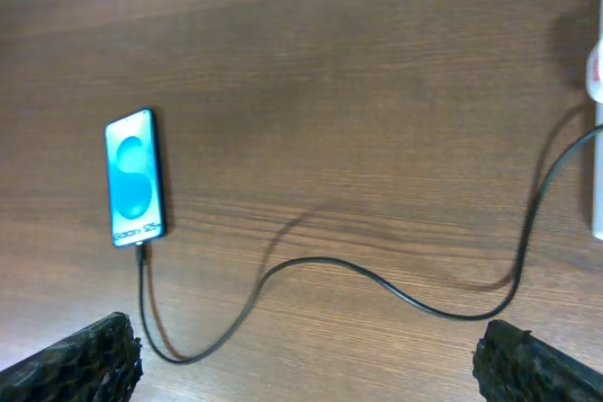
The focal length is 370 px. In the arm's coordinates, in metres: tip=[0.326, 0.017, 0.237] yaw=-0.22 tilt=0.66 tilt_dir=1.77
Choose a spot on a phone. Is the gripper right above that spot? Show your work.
Phone: pixel (129, 133)
Spot straight below the gripper: (396, 284)
Error right in the image ≈ -0.309 m
Error up in the image ≈ 0.174 m
Image right, in the arm's axes = (cos(yaw), sin(yaw)) = (cos(-0.22), sin(-0.22)) = (0.976, -0.218)
Image up, in the arm's axes = (-sin(yaw), cos(yaw)) = (0.218, 0.976)
Move = error right × image right + error up × image up = -0.309 × (0.976, -0.218) + 0.174 × (0.218, 0.976) = (-0.264, 0.237) m
Target = tip + move = (0.326, 0.017) + (-0.264, 0.237) = (0.062, 0.254) m
Distance to move = √((-0.264)² + 0.237²) = 0.355 m
Lined up (within 0.02 m)? 0.355 ≥ 0.02, so no
